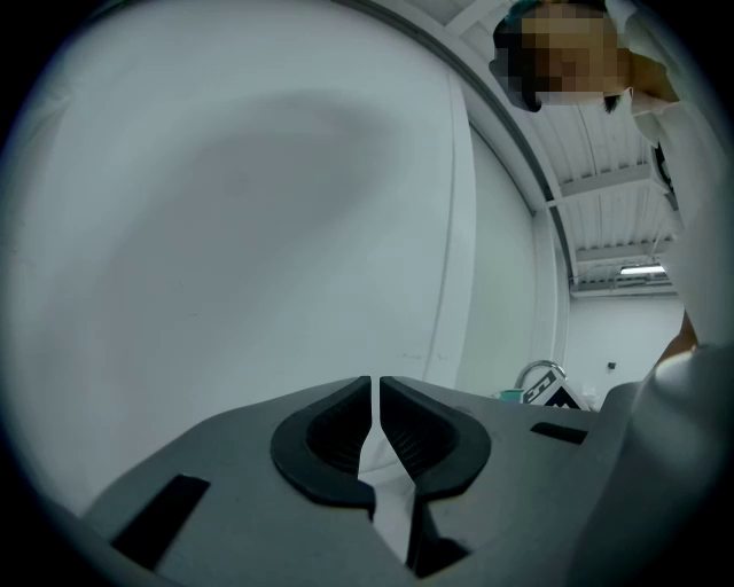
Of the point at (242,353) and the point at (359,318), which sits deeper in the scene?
The point at (359,318)

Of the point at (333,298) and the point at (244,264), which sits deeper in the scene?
The point at (333,298)

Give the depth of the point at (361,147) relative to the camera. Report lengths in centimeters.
About 22.3cm

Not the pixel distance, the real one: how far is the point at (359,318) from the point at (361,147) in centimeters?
About 26.0cm

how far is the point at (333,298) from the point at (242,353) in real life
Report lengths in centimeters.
About 11.6cm

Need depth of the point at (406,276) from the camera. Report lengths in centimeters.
About 25.2cm

